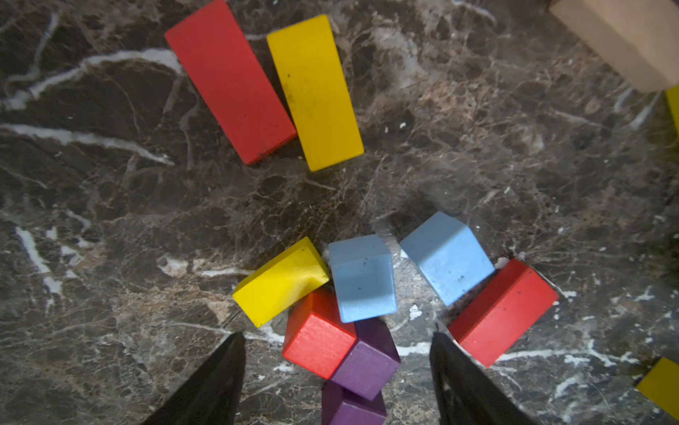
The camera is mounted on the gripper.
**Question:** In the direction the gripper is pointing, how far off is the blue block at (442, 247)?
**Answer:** 1.3 inches

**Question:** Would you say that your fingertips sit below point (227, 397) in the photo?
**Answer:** no

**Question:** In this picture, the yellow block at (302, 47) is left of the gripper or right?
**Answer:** left

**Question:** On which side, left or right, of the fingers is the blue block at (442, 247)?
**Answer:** right

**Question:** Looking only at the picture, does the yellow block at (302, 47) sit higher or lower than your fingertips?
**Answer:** higher

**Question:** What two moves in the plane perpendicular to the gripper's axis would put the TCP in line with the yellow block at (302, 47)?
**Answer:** left 0.6 inches, then up 4.0 inches

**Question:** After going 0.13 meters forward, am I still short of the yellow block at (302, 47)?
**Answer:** no

